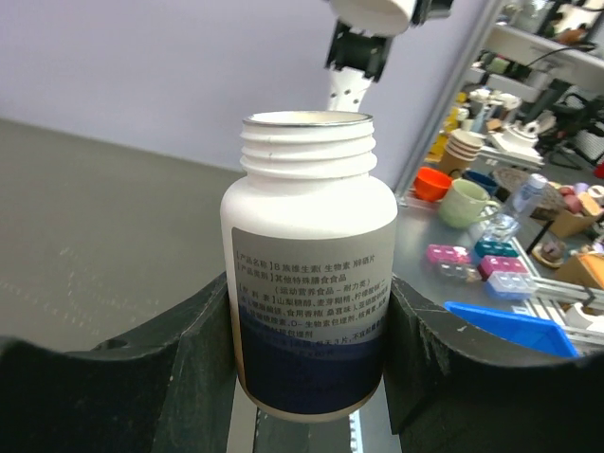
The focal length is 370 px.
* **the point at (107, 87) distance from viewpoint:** 0.78 m.
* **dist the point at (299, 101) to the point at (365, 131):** 0.75 m.
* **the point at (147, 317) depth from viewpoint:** 0.50 m.
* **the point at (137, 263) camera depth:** 0.57 m.
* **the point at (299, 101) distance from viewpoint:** 0.80 m.
